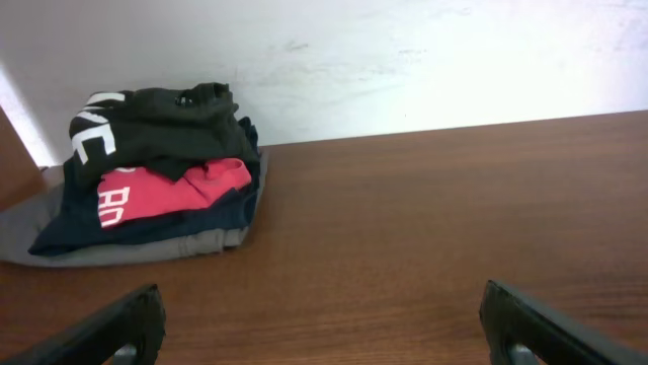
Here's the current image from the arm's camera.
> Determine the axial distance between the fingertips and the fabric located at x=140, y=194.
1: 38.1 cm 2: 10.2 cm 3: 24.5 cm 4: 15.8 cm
3
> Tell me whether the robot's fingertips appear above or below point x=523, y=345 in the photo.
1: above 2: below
1
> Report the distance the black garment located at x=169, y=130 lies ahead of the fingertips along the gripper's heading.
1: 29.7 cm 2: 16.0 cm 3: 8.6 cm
1
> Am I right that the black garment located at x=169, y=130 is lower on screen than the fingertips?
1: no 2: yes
1
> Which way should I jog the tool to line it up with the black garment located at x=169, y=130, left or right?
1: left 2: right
1
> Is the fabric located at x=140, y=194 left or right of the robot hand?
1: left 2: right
1
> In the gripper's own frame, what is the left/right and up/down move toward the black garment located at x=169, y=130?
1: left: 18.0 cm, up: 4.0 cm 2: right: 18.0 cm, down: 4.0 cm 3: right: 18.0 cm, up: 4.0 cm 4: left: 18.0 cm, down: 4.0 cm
4
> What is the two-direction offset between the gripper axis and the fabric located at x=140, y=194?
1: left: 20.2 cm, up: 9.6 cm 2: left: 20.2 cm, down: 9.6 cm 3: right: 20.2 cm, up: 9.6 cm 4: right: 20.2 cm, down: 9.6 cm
2
